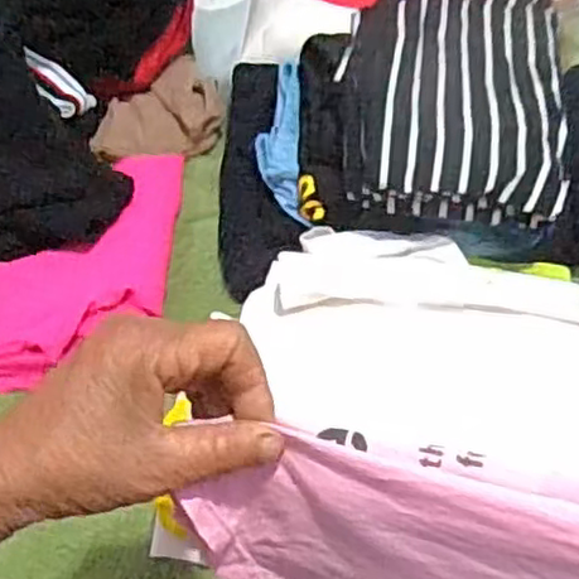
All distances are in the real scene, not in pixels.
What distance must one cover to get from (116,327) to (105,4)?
63.7 cm

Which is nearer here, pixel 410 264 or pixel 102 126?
pixel 410 264

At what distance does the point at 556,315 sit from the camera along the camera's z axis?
592mm

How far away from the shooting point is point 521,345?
0.586 m

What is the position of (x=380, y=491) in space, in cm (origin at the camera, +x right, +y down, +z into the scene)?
(3.4, 7.6, 31.7)

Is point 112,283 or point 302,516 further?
point 112,283

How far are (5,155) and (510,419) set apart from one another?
50.4 cm

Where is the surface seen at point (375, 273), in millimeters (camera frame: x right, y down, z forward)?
(61, -12, 613)

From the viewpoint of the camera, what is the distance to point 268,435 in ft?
1.052

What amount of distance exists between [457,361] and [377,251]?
10.3 cm

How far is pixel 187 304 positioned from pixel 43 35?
0.321 meters

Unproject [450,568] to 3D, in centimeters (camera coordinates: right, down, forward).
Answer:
(6.2, 10.8, 32.9)

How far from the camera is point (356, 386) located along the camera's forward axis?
584 millimetres

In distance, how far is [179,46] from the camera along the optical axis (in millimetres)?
874

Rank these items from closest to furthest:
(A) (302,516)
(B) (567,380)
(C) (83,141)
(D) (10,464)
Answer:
(D) (10,464), (A) (302,516), (B) (567,380), (C) (83,141)

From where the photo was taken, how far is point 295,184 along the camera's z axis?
666mm

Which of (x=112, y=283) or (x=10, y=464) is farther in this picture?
(x=112, y=283)

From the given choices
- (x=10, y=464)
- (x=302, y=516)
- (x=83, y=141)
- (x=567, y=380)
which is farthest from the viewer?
(x=83, y=141)

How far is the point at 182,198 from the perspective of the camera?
78.3 centimetres

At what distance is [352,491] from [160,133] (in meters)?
0.585

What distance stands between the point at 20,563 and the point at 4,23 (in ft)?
1.687

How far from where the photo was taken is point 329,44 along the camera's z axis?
2.169ft

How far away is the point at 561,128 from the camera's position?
2.023ft
